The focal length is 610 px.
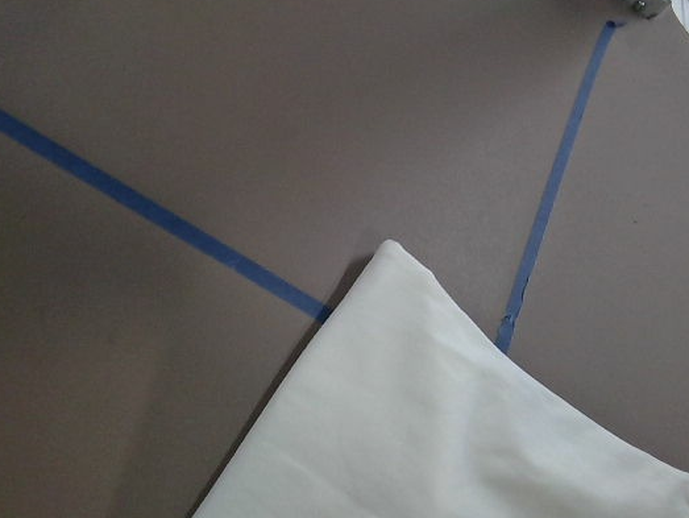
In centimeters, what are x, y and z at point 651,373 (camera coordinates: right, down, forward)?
(20.7, 7.7, 41.1)

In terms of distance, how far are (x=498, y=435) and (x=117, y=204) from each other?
24.2cm

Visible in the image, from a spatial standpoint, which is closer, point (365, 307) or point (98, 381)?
point (98, 381)

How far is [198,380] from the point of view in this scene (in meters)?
0.301

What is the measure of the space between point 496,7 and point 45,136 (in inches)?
12.95

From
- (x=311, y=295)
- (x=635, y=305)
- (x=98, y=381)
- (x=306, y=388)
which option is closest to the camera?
(x=98, y=381)

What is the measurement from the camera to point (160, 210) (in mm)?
320

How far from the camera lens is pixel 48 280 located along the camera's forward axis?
0.290 metres

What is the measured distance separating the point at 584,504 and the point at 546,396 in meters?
0.064

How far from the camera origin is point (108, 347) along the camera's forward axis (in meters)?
0.290

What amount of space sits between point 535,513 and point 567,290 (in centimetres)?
14.5

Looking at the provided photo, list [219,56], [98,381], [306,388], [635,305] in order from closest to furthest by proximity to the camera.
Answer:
[98,381] < [306,388] < [219,56] < [635,305]

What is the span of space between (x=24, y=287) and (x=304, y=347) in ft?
0.455

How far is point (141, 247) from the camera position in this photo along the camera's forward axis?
12.24 inches

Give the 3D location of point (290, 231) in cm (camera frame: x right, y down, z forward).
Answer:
(-3.0, -1.5, 34.5)

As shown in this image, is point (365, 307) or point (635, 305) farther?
point (635, 305)

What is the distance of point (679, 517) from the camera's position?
0.372 m

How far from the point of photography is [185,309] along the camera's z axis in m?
0.309

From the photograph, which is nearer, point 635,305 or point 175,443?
point 175,443

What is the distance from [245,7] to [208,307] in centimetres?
19.1

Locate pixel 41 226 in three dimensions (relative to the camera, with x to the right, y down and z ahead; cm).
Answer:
(-14.6, -1.6, 29.7)

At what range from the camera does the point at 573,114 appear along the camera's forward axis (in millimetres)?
459

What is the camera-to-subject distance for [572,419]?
36.7 cm
